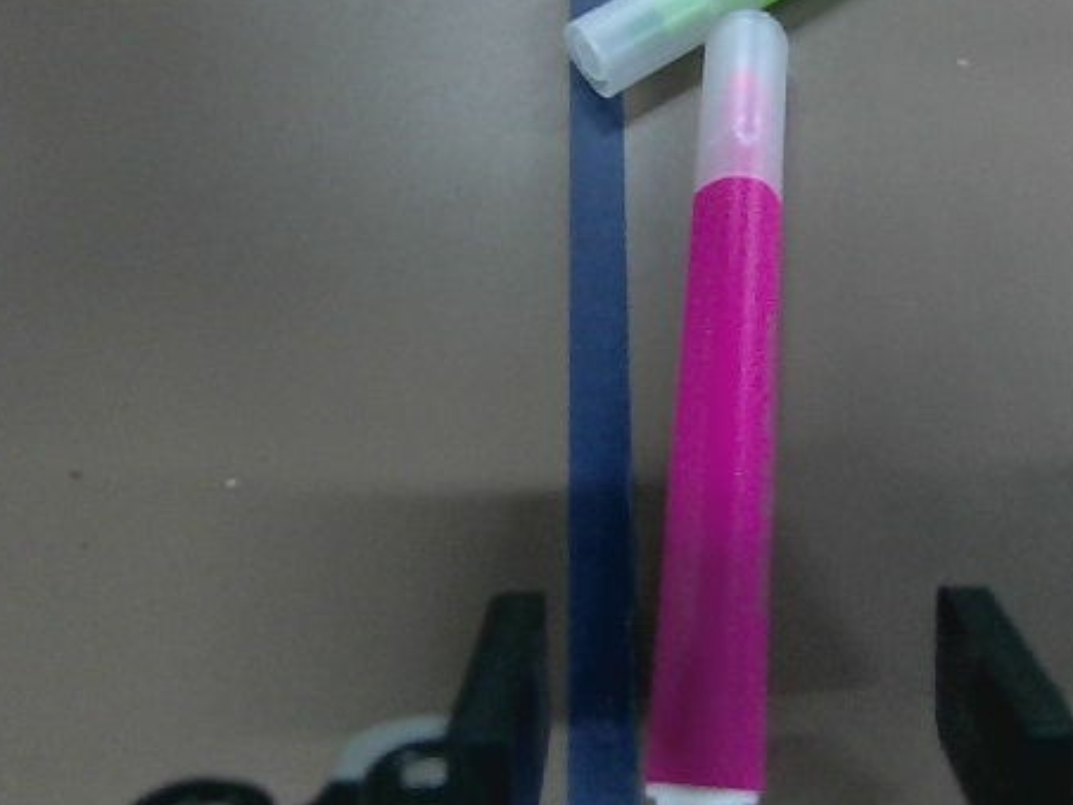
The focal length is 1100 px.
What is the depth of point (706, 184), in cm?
19.0
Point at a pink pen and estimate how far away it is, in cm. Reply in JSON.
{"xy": [708, 730], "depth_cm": 14.9}
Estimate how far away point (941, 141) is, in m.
0.207
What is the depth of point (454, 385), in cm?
18.3
